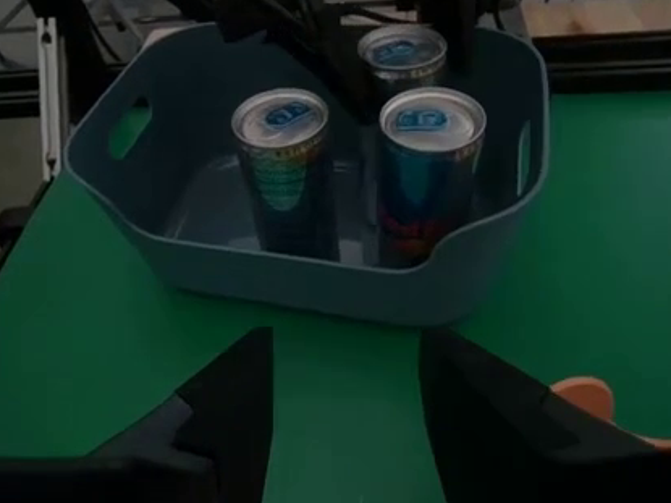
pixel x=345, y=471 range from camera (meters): 0.29
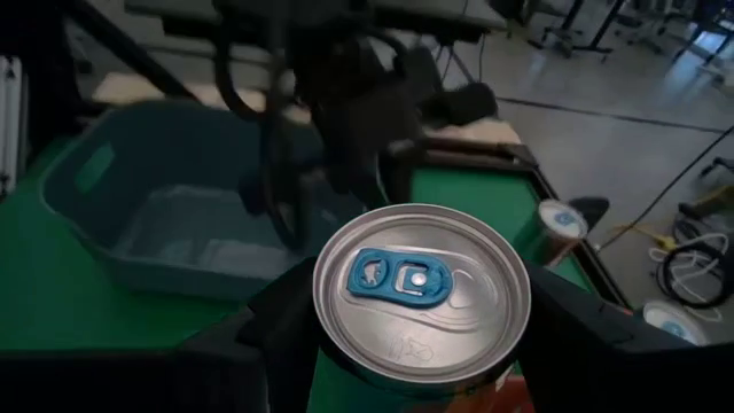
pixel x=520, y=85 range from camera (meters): 3.33
